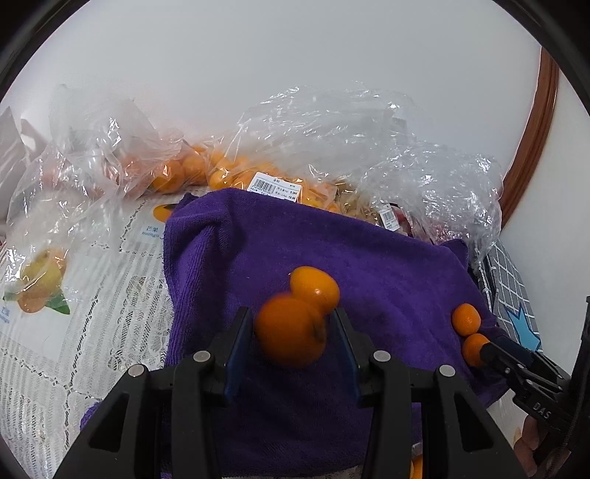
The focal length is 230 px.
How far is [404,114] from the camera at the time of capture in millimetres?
302

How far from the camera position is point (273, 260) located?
0.198 metres

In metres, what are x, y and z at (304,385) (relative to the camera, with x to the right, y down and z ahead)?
(0.008, 0.080, 0.124)

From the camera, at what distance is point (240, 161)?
253mm

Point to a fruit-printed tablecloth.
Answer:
[73,332]

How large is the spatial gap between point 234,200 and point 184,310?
121 millimetres

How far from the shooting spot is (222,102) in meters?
0.258

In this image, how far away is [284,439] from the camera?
94 mm

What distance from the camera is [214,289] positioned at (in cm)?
14.4

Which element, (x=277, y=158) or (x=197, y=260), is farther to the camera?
(x=277, y=158)

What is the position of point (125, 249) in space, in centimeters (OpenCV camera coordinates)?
(-14.0, -0.5, 15.5)

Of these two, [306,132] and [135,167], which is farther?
[306,132]

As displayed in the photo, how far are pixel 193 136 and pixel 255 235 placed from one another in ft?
0.646

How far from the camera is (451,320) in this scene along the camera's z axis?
0.210m

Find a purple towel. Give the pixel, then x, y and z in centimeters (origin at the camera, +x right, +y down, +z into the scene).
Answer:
[368, 265], at (8.5, 1.2, 23.9)

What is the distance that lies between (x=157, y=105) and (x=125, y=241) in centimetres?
23.0

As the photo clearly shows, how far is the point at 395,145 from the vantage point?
0.967 feet

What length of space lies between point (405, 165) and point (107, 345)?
39.8 cm

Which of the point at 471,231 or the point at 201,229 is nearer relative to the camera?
the point at 201,229
